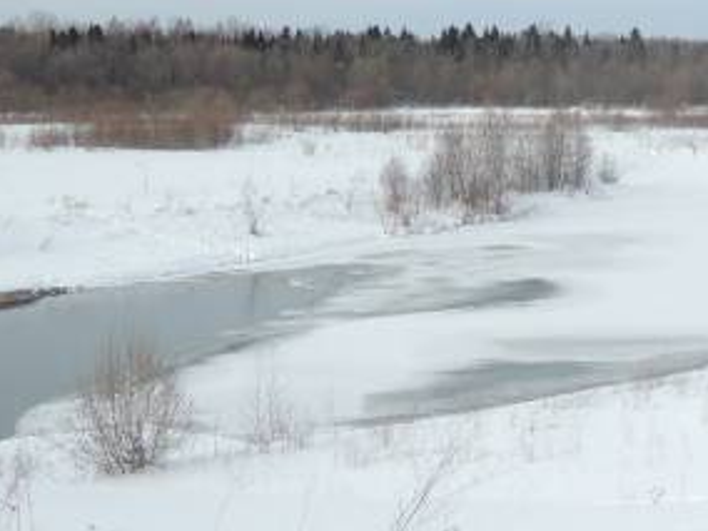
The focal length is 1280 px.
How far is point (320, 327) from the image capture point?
1707cm

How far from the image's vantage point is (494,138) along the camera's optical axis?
3273 cm

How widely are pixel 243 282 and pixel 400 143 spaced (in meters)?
23.7

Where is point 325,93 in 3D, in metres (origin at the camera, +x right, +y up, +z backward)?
(-1.56, 9.90, -74.96)

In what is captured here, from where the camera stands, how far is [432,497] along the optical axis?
23.9 feet

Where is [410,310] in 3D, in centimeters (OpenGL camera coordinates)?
(82, -65, -1824)

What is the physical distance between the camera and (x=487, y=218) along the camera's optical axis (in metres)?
30.0

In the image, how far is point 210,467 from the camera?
357 inches

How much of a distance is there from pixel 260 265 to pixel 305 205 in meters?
5.50

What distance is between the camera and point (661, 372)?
13.6 meters

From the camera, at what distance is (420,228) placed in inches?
1112

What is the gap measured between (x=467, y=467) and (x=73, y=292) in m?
13.0

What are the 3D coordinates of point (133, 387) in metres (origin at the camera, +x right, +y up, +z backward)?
(-1.59, -0.90, -9.38)

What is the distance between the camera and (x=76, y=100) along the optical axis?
213 ft

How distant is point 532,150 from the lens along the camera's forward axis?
34197 mm
